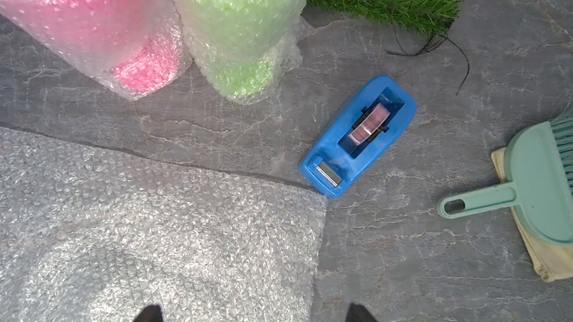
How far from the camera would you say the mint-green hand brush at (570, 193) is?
Depth: 29.3 centimeters.
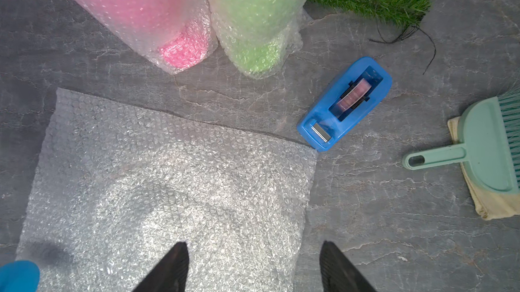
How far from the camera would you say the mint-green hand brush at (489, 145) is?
Depth: 27.0 centimeters.
